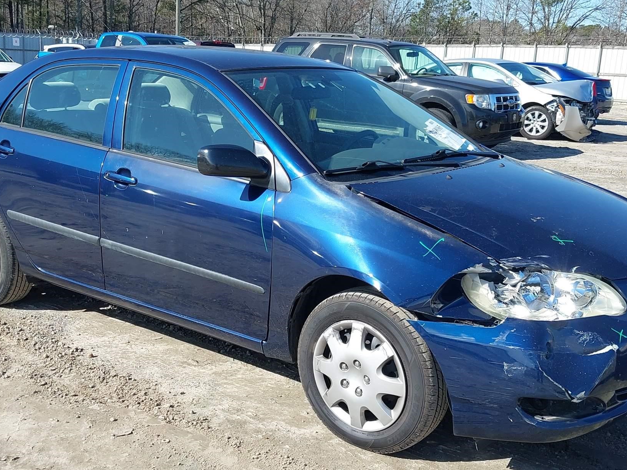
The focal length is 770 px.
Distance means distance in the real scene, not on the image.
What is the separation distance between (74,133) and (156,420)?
5.88ft

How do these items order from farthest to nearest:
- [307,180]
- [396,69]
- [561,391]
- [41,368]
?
[396,69] > [41,368] > [307,180] > [561,391]

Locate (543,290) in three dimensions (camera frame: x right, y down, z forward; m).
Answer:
(0.92, 0.22, 3.05)

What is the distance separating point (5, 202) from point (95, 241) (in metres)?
0.88

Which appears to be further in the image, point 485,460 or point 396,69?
point 396,69

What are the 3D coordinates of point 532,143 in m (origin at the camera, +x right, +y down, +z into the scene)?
(4.50, -1.89, 15.71)

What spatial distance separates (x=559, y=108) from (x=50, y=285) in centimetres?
1259

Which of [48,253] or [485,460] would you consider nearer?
[485,460]

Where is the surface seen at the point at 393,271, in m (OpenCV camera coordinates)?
(0.33, 0.15, 3.14)

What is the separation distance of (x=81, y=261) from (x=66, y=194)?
387mm

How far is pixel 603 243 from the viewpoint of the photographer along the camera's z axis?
10.9 ft

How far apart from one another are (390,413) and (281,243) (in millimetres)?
891

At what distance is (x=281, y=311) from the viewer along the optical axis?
3.55 m

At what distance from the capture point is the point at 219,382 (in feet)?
13.3

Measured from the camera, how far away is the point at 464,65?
16.8m

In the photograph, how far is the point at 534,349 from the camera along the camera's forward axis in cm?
292

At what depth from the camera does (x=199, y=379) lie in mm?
4092

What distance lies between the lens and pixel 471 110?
40.1ft

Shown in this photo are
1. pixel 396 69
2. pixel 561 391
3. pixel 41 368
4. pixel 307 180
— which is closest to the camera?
pixel 561 391

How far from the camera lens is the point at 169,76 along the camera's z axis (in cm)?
415

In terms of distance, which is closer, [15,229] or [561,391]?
[561,391]

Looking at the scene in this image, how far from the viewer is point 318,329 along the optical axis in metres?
3.39

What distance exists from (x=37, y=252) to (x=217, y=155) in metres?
1.73
